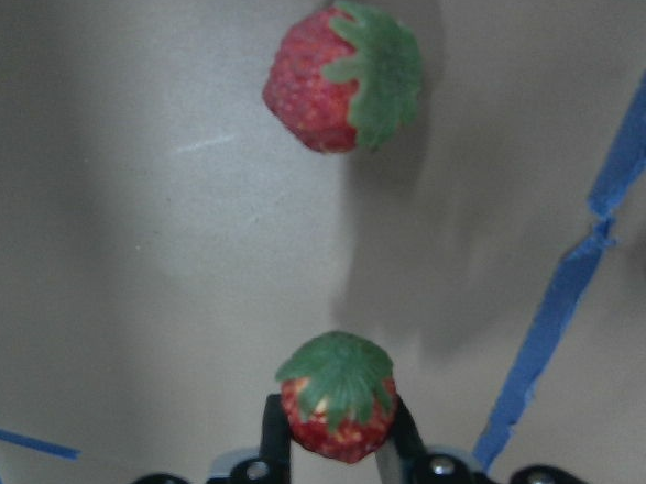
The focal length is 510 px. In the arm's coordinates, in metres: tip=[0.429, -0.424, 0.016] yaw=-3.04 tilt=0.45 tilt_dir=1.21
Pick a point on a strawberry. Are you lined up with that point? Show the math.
Strawberry: at (343, 81)
Going straight down, the gripper lands at: (344, 374)
Offset right in the picture: about 0.002 m
Offset up in the picture: about 0.108 m
Picture right, in the arm's axes = (cos(yaw), sin(yaw)) = (cos(-3.04), sin(-3.04)) = (-0.995, -0.101)
Picture up, in the arm's axes = (-sin(yaw), cos(yaw)) = (0.101, -0.995)
Move = offset right * picture right + offset up * picture up = 0.002 * (-0.995, -0.101) + 0.108 * (0.101, -0.995) = (0.009, -0.108) m
New position = tip + move = (0.429, -0.424) + (0.009, -0.108) = (0.438, -0.532) m
Length of the move = sqrt(0.009^2 + (-0.108)^2) = 0.108 m
Lined up (within 0.02 m)? 0.108 >= 0.02, so no
